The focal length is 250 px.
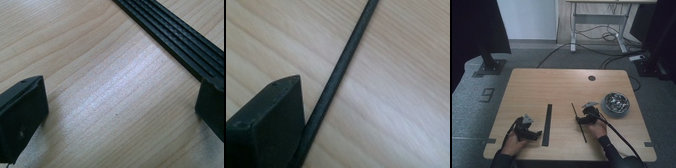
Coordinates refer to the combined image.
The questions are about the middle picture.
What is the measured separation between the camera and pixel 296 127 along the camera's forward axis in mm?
86

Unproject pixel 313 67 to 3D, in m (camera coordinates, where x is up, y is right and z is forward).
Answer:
(0.007, -0.011, 0.115)

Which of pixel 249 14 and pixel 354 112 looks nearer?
pixel 354 112

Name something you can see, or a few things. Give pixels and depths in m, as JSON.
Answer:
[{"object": "rod", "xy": [347, 60], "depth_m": 0.113}]

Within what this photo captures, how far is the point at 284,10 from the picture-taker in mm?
130

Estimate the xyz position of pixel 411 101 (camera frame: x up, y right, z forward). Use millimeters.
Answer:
(-7, 31, 102)

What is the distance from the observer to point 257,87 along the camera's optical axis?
0.116m

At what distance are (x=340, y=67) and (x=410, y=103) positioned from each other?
0.112ft

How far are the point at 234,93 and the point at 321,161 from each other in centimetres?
4.9

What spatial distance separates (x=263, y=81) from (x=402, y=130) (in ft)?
0.211

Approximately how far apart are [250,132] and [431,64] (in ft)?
0.260

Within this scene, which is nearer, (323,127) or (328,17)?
(323,127)

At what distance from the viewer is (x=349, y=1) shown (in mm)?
127

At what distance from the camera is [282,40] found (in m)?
0.123

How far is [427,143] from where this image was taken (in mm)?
95

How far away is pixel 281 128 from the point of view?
0.250 ft

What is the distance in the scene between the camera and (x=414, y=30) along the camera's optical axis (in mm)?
115
